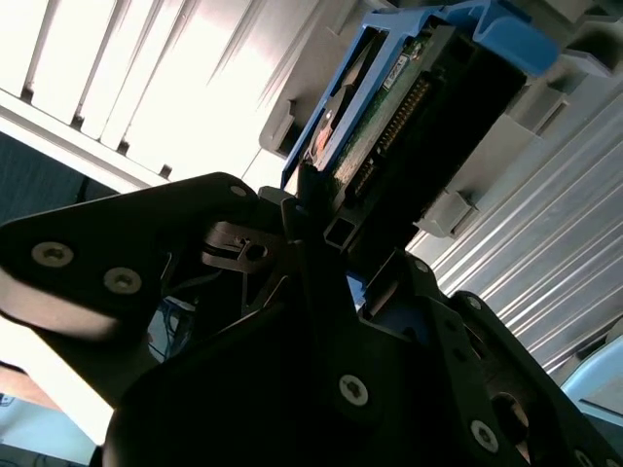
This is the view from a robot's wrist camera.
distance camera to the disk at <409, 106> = 11 centimeters
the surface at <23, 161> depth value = 117 centimeters
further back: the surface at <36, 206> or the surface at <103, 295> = the surface at <36, 206>
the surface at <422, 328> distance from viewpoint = 9 centimeters
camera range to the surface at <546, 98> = 30 centimeters
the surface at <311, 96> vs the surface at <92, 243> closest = the surface at <92, 243>
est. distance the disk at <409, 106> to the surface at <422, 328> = 6 centimeters
